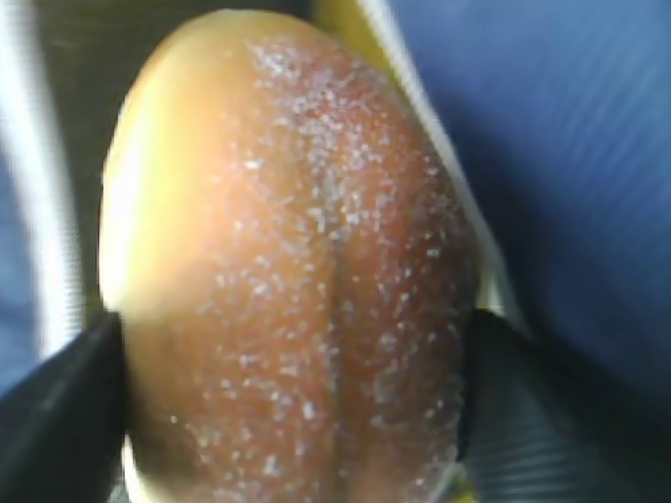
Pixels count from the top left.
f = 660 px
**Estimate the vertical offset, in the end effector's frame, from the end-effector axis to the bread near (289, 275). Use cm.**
Up by 2.4 centimeters

